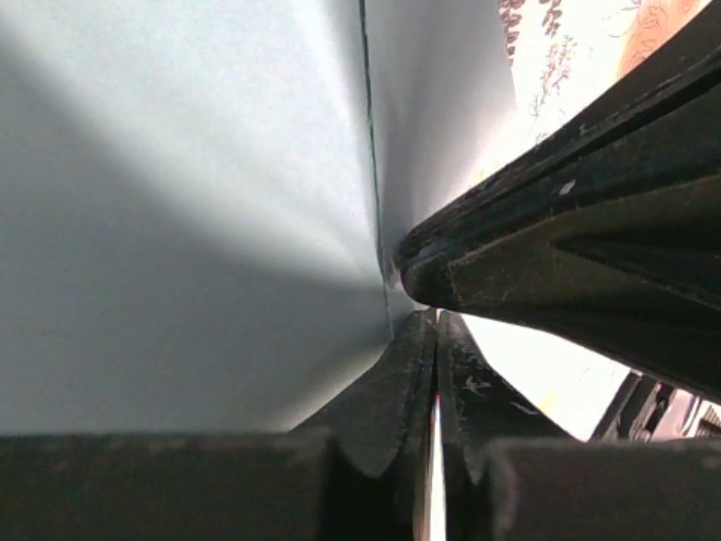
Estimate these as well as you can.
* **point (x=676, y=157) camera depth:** 3.2 in
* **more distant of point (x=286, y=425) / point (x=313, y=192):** Point (x=286, y=425)
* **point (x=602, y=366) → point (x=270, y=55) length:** 11.0 in
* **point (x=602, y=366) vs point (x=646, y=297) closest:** Point (x=646, y=297)
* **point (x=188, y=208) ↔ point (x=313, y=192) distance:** 0.9 in
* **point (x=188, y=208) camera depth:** 3.5 in
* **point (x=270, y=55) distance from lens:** 3.5 in
